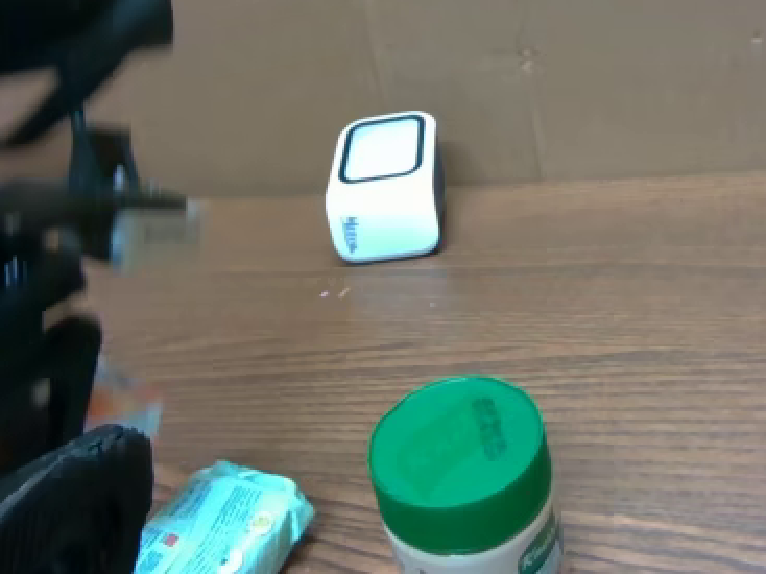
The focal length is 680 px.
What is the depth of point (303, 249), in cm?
60.9
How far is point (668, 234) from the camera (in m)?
0.516
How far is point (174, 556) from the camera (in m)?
0.289
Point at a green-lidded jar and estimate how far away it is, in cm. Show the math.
Location: (460, 447)
Endpoints: (378, 504), (551, 479)
Apparent size = √((551 - 378)² + (504 - 479)²) = 175 px
Real size ≈ 6.1 cm
Depth = focal length × real size / apparent size = 680 × 6.1 / 175 = 23.7 cm
